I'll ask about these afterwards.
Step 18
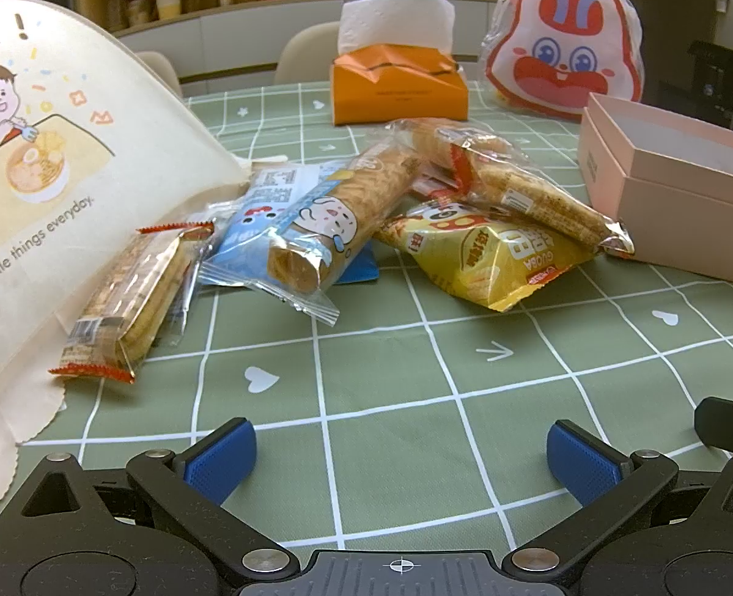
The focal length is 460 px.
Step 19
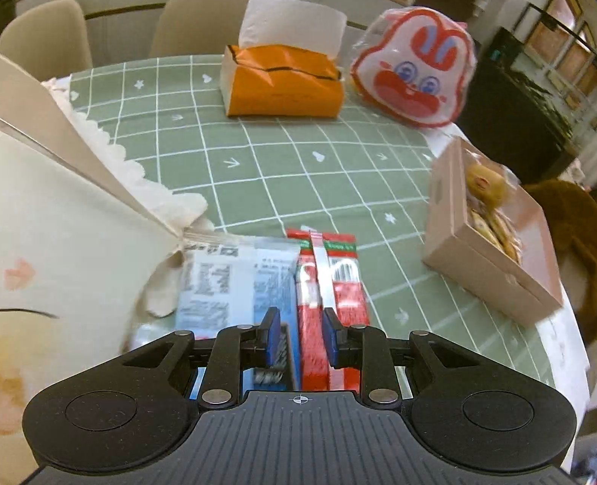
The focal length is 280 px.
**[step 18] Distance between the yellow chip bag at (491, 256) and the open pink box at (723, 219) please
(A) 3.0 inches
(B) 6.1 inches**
B

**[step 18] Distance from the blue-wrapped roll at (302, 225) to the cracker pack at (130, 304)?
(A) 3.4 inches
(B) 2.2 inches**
A

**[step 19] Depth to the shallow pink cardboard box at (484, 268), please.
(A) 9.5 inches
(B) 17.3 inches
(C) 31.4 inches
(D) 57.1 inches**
A

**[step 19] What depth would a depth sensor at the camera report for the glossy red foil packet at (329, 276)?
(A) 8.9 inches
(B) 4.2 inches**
A

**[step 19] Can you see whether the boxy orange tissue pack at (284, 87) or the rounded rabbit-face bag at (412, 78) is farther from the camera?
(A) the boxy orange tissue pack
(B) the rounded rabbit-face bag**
B

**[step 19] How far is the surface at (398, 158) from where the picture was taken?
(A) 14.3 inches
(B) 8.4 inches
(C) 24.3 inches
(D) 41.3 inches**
A

